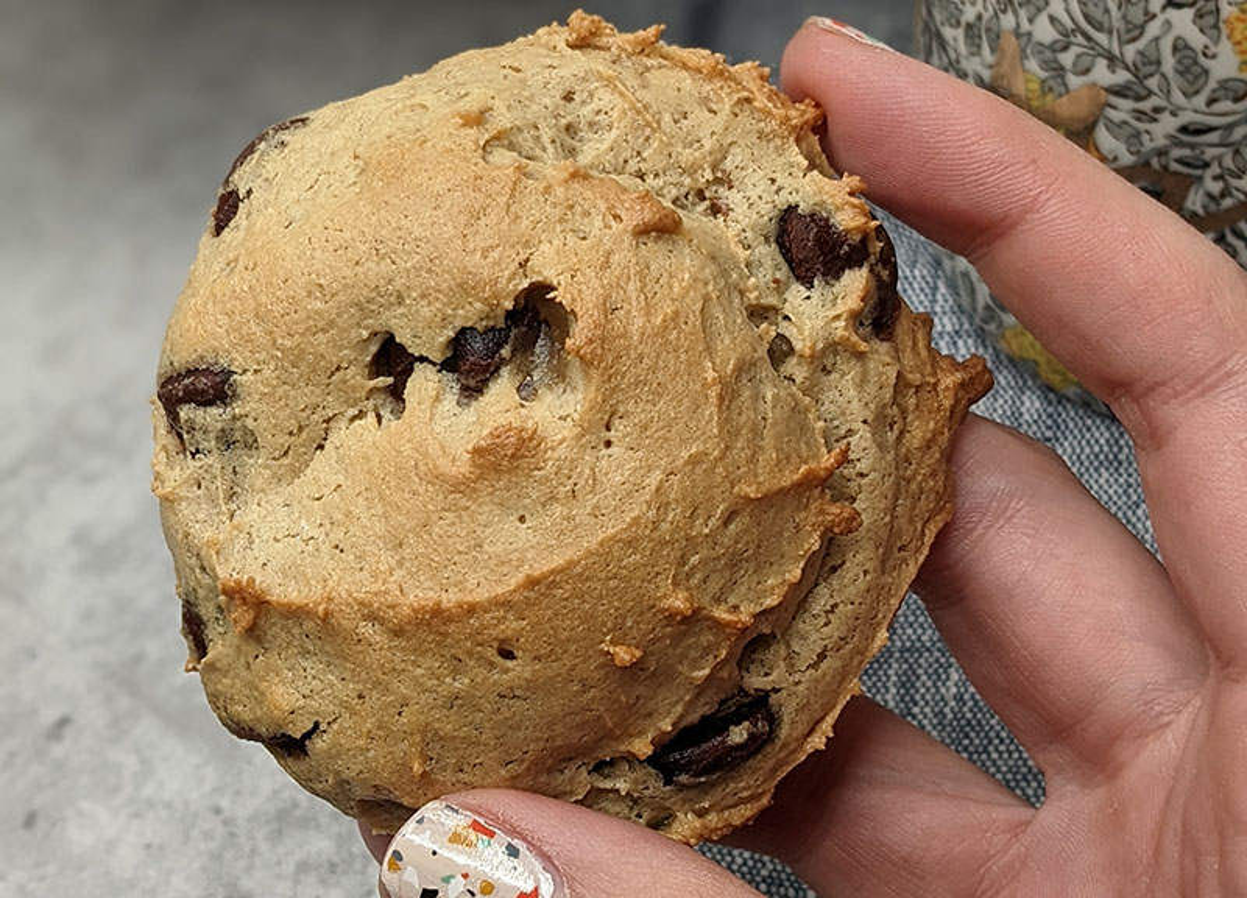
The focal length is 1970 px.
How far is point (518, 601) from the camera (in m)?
0.175
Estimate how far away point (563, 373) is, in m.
0.180
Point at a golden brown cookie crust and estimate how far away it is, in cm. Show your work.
Pixel: (554, 443)
Edge pixels: (217, 705), (853, 181)
Size in the image = √((853 − 217)² + (705 − 181)²) = 824 px
Actual size ≈ 7.6 cm
Distance = focal length × actual size / size in the image = 1970 × 7.6 / 824 = 18.2 cm
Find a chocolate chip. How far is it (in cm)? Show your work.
Pixel: (716, 741)
Edge pixels: (660, 772), (770, 710)
Size in the image = √((770 − 660)² + (772 − 710)²) = 126 px
Actual size ≈ 1.2 cm
Distance = focal length × actual size / size in the image = 1970 × 1.2 / 126 = 18.8 cm
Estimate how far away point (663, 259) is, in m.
0.180
